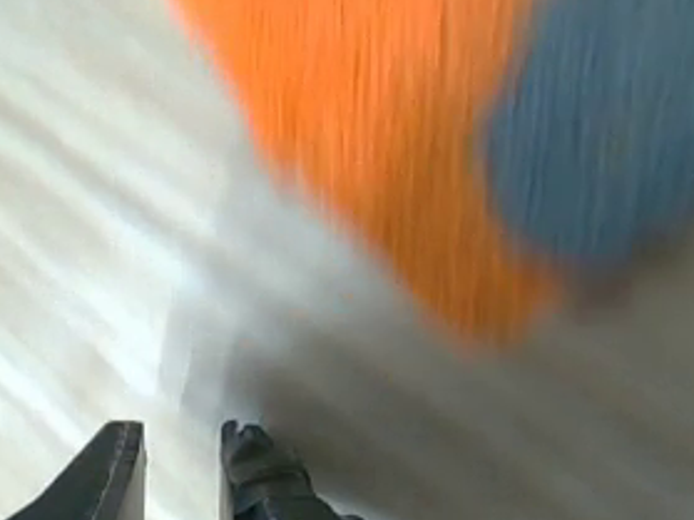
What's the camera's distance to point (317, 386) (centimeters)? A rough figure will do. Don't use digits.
Fourteen centimetres.
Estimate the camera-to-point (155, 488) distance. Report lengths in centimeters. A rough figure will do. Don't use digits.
Seventeen centimetres.
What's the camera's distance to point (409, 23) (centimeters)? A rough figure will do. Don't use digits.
Eleven centimetres.
